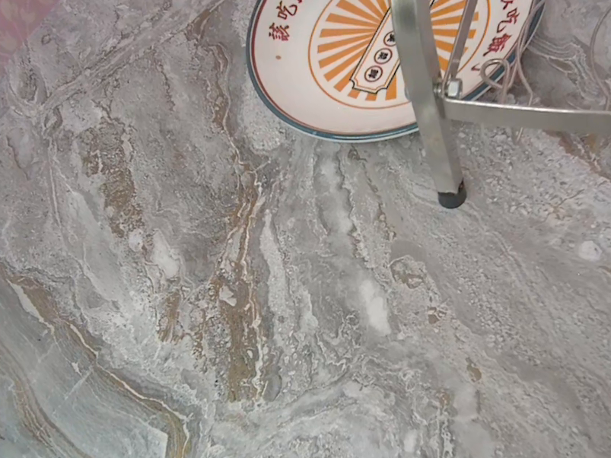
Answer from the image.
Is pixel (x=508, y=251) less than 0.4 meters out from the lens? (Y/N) Y
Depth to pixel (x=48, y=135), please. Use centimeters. 46.3 centimeters
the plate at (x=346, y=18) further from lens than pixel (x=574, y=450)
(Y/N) Y
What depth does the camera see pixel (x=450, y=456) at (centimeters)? 23.5 centimeters
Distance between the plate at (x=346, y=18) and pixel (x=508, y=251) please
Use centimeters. 20.9 centimeters
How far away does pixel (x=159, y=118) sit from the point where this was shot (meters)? 0.421 meters
